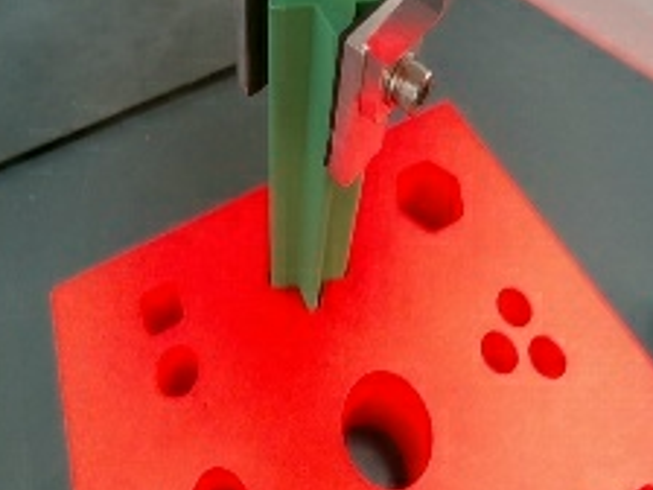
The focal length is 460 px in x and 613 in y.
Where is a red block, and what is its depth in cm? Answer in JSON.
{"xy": [292, 424], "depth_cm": 18.4}
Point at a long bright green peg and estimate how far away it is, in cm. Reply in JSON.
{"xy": [301, 132], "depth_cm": 15.2}
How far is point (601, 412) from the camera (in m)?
0.182
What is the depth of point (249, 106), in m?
0.344
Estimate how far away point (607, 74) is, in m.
0.353
